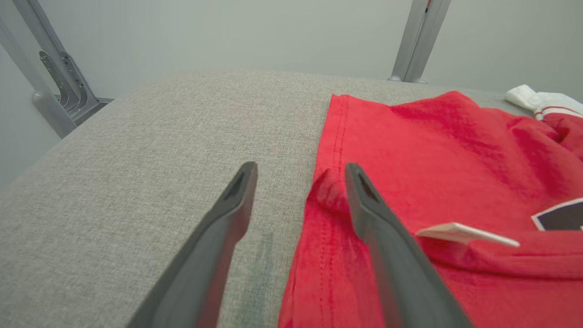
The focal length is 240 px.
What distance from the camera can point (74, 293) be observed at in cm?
12.0

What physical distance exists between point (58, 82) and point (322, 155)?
3.262ft

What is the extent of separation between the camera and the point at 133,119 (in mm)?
233

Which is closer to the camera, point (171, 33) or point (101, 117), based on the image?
point (101, 117)

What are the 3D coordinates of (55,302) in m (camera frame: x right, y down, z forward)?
(-0.123, 0.073, 0.117)

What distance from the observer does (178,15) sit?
56.0 centimetres

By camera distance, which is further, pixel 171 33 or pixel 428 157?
pixel 171 33

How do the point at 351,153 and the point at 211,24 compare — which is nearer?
the point at 351,153

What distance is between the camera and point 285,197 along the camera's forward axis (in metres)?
0.16

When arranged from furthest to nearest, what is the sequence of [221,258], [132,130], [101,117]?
1. [101,117]
2. [132,130]
3. [221,258]

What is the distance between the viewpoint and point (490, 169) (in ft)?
0.55

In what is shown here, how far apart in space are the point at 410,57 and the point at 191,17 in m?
0.54

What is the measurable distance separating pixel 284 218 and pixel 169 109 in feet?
0.59

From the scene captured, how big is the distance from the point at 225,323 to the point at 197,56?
2.230ft

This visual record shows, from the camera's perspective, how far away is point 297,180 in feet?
0.55

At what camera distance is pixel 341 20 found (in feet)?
1.66

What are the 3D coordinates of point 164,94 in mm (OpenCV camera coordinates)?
(-146, -80, 266)

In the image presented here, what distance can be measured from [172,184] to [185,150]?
1.42 inches

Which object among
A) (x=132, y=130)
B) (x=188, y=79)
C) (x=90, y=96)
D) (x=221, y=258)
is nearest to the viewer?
(x=221, y=258)

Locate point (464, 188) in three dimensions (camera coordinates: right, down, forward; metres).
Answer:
(0.119, 0.017, 0.157)

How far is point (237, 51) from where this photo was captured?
602 mm

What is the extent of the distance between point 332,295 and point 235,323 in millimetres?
48

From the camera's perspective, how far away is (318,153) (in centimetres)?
17.8
